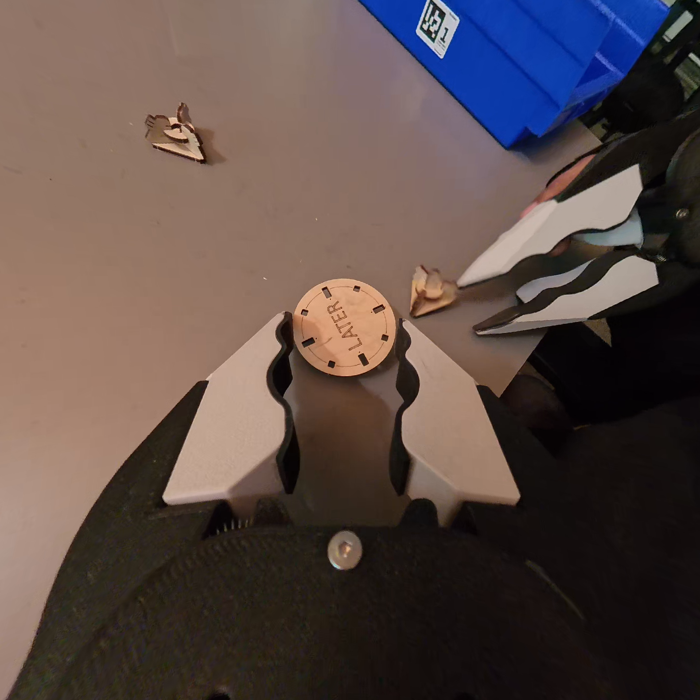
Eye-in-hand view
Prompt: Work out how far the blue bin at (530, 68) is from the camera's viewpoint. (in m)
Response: 0.253 m.

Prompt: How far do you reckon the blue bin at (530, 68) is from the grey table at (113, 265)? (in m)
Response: 0.355 m.

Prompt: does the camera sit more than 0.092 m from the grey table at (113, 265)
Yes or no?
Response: Yes.

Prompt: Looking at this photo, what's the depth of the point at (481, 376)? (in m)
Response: 0.191 m.

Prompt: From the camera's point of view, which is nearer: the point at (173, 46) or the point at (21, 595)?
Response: The point at (21, 595).

